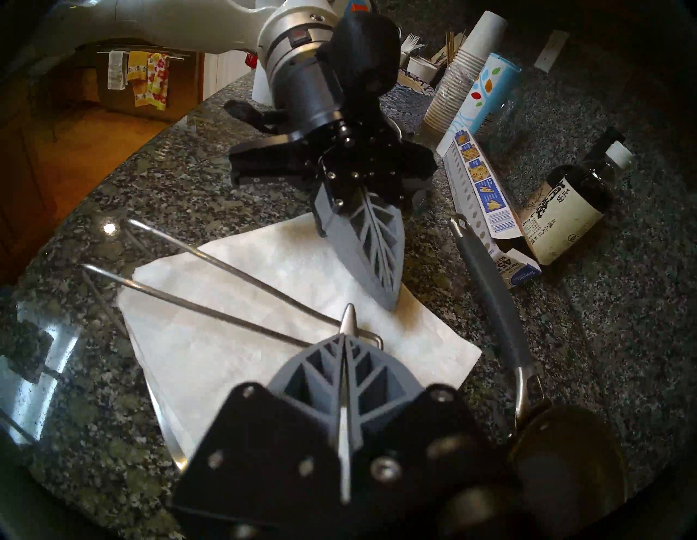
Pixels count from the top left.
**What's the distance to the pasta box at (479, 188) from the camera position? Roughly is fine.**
It's about 13 in away.

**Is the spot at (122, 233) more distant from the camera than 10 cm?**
yep

